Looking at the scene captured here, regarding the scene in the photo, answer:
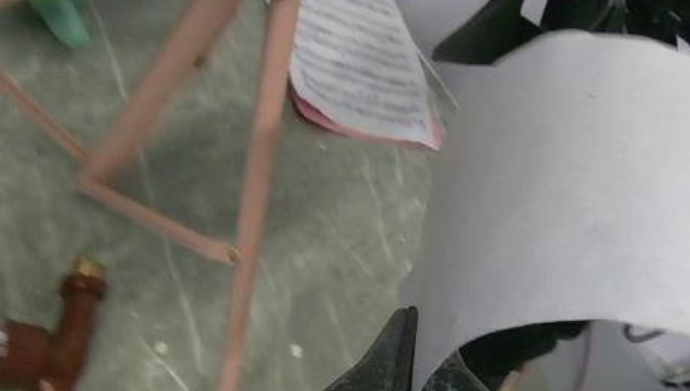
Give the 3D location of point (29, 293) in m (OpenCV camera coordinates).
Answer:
(-0.196, 0.062, 0.433)

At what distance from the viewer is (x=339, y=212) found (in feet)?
2.04

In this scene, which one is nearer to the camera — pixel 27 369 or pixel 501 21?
pixel 27 369

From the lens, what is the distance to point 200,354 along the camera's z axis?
475mm

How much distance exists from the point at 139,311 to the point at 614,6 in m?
0.41

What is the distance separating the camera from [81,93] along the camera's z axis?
1.730 feet

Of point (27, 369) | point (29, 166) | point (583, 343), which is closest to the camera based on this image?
point (27, 369)

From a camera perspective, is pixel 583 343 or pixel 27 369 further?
pixel 583 343

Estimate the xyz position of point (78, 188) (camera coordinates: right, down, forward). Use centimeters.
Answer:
(-18.4, -0.3, 48.7)

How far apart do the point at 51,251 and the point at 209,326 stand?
0.12m

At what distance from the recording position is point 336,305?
0.57m

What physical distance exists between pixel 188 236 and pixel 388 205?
316 millimetres

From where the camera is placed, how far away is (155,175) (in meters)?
0.53

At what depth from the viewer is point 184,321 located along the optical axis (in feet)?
1.58

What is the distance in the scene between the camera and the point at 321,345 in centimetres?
53.8

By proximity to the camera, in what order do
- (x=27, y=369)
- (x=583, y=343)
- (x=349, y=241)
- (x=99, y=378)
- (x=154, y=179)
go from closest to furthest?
1. (x=27, y=369)
2. (x=99, y=378)
3. (x=154, y=179)
4. (x=349, y=241)
5. (x=583, y=343)

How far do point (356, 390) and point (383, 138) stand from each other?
629 mm

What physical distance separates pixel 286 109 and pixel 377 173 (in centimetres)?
11.2

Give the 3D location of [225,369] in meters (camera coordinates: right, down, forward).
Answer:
(-0.073, 0.109, 0.410)

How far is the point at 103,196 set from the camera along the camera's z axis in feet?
1.43

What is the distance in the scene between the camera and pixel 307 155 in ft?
2.08

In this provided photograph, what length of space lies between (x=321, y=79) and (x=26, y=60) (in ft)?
0.91

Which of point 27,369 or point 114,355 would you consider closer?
point 27,369
